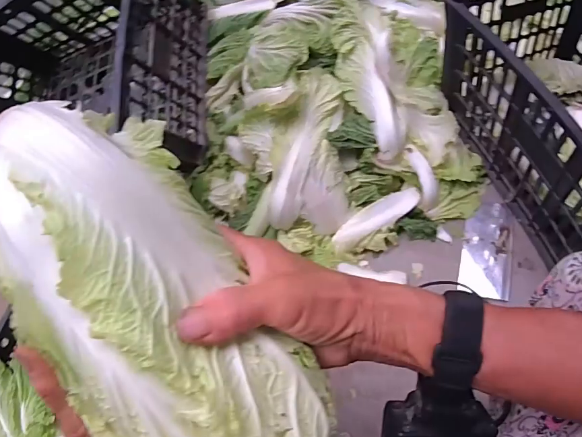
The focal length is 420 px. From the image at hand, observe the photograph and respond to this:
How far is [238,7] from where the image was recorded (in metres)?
0.73

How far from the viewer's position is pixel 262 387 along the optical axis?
0.20m

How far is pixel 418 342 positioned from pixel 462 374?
3.2 centimetres

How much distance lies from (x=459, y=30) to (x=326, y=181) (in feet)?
1.05

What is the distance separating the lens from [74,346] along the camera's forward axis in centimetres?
17.4

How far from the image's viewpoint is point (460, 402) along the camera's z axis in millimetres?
206

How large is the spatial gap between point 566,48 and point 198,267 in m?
0.81

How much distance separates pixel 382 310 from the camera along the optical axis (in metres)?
0.21

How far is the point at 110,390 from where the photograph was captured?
6.64 inches

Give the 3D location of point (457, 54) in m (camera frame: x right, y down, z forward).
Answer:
(0.245, -0.261, 0.570)

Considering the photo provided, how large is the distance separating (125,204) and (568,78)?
2.594 ft

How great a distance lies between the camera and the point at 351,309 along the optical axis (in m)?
0.21

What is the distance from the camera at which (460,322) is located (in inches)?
8.07

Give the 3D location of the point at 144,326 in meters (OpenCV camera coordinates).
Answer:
(-0.068, 0.047, 0.177)

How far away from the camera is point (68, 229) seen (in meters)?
0.18

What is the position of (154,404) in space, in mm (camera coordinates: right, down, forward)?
(-65, 82, 168)
